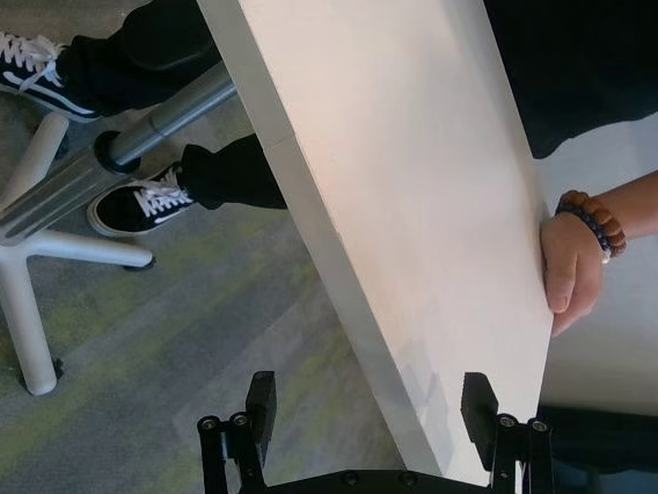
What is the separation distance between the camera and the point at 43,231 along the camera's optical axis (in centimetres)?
75.6

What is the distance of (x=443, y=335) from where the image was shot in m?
0.214

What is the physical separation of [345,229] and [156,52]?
0.647m

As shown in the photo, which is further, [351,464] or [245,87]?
[351,464]

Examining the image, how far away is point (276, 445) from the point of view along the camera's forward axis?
1.127 meters

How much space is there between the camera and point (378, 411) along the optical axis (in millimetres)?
1484

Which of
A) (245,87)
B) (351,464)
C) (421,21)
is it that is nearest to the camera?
(245,87)

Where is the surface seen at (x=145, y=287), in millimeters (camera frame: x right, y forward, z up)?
(-382, 956, -84)

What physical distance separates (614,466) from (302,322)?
3.308ft

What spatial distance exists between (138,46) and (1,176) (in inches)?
13.64

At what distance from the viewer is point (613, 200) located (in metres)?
0.414

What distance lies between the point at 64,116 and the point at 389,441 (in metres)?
1.300

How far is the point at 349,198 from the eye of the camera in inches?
7.07

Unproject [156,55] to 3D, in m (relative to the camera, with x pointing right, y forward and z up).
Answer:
(-0.257, 0.695, 0.287)

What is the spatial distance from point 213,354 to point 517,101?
815 millimetres

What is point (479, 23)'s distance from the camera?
41.7 centimetres

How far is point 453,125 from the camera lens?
295 millimetres

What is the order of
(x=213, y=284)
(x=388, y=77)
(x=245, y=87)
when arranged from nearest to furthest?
(x=245, y=87) < (x=388, y=77) < (x=213, y=284)

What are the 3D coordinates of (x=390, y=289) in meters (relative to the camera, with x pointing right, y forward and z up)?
(0.026, 0.190, -0.018)

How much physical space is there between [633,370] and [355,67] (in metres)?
1.527

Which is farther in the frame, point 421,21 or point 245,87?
point 421,21

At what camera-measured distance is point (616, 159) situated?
3.777ft

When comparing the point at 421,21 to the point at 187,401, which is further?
the point at 187,401
